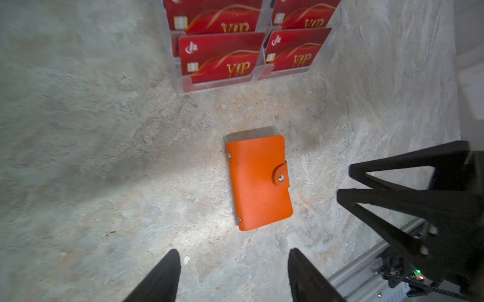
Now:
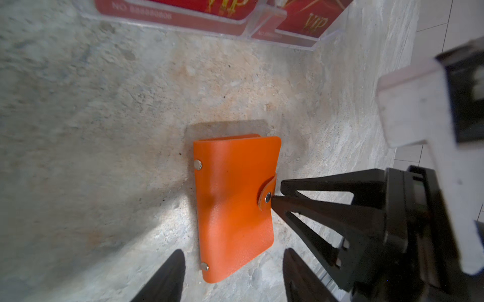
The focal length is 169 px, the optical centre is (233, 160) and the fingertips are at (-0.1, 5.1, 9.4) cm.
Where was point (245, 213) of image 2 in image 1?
[264, 187]
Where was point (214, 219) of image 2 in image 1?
[242, 189]
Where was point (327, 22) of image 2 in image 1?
[311, 55]
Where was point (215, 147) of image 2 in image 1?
[239, 145]
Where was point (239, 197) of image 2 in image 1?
[258, 176]
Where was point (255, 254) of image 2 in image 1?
[276, 219]
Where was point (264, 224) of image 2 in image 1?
[280, 197]
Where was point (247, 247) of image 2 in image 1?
[269, 213]
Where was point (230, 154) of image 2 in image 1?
[248, 148]
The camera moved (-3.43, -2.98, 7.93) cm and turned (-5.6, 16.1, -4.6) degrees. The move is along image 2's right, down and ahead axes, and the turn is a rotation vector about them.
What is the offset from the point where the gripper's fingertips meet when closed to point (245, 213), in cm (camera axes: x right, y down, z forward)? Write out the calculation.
Match in image 1: (264, 187)
Lens distortion: small
With the camera's turn undone = (264, 187) rotated by (5.6, -16.1, 4.6) degrees = (214, 170)
Parallax in y = 170 - 213 = -43 px
Pixels from centre = 170 - 160 = 10 px
Depth = (focal length * move down - pixels from centre * move ahead) / parallax = (169 * (-2.98) - 10 * 7.93) / (-43) = (-503.62 - 79.3) / (-43) = -582.92 / (-43) = 13.6 cm
Right of the camera ~ 1.0 cm
Down from the camera ~ 3.9 cm
From the fingertips = (right, down, depth) - fingertips = (1.0, 3.9, 13.6) - (-0.1, 5.1, 9.4) = (1.1, -1.2, 4.2) cm
If I closed now, would that point be between the fingertips? no
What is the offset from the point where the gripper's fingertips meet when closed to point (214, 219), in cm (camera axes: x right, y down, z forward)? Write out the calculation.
Match in image 1: (242, 189)
Lens distortion: small
With the camera's turn undone = (242, 189) rotated by (5.6, -16.1, 4.6) degrees = (192, 171)
Parallax in y = 171 - 219 = -48 px
Pixels from centre = 171 - 160 = 11 px
Depth = (focal length * move down - pixels from centre * move ahead) / parallax = (169 * (-2.98) - 11 * 7.93) / (-48) = (-503.62 - 87.23) / (-48) = -590.85 / (-48) = 12.3 cm
Right of the camera ~ -1.4 cm
Down from the camera ~ 4.0 cm
From the fingertips = (right, down, depth) - fingertips = (-1.4, 4.0, 12.3) - (-0.1, 5.1, 9.4) = (-1.3, -1.1, 2.9) cm
If I closed now, would that point be between the fingertips? no
